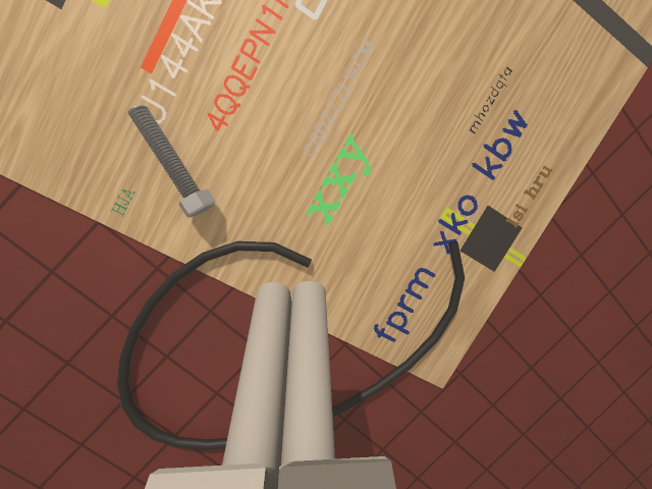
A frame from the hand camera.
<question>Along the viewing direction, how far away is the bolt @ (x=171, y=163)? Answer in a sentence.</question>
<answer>The scene depth at the bolt @ (x=171, y=163) is 0.138 m.</answer>
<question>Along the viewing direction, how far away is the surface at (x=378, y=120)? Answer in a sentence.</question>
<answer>The camera is separated from the surface at (x=378, y=120) by 0.156 m.</answer>
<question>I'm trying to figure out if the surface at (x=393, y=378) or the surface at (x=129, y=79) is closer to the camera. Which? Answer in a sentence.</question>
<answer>From the camera's viewpoint, the closer of the surface at (x=393, y=378) and the surface at (x=129, y=79) is the surface at (x=129, y=79).</answer>
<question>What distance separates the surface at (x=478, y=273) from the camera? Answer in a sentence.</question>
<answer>The surface at (x=478, y=273) lies at roughly 0.179 m from the camera.</answer>
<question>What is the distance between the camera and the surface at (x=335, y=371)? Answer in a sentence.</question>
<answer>The camera sees the surface at (x=335, y=371) at a depth of 0.179 m.</answer>
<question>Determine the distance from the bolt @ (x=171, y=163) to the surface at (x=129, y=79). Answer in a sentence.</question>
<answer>Taking depth into account, the bolt @ (x=171, y=163) and the surface at (x=129, y=79) are 0.050 m apart.</answer>
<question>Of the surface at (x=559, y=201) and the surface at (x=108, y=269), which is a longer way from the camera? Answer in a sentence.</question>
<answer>Measured from the camera, the farther of the surface at (x=559, y=201) and the surface at (x=108, y=269) is the surface at (x=559, y=201).</answer>
